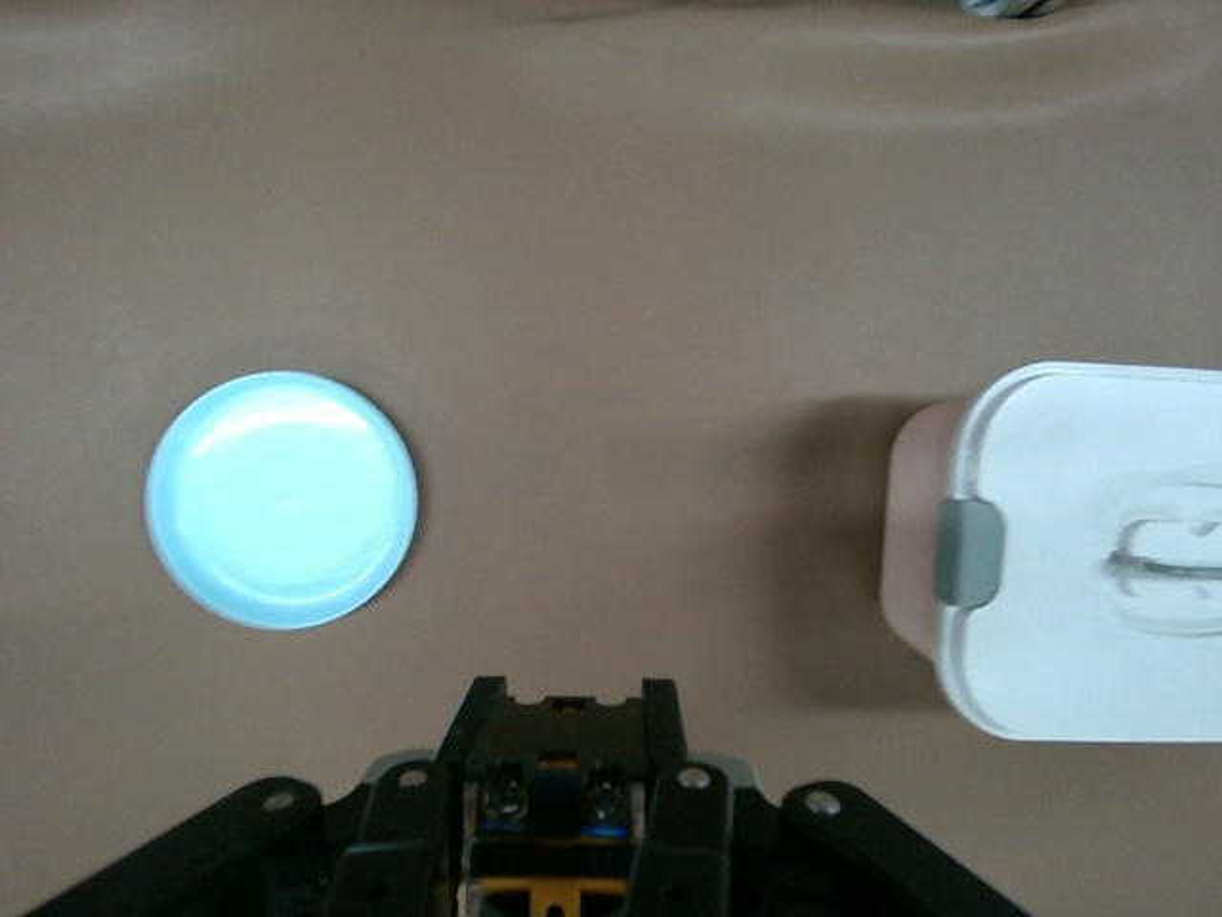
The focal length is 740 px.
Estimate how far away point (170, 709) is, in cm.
54.6
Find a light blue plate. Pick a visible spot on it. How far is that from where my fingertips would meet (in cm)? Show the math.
Where the fingertips would meet: at (570, 746), depth ≈ 16.4 cm
Light blue plate: at (281, 497), depth ≈ 54.0 cm
Ahead = object depth − fingertip depth = 54.0 − 16.4 = 37.6 cm
Right of the fingertips ≈ -23.5 cm
Down from the fingertips ≈ -4.0 cm
Distance = √(ahead² + right² + down²) = √(37.6² + (-23.5)² + (-4.0)²) = 44.5 cm
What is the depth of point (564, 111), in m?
0.552
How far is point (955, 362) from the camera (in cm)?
59.7
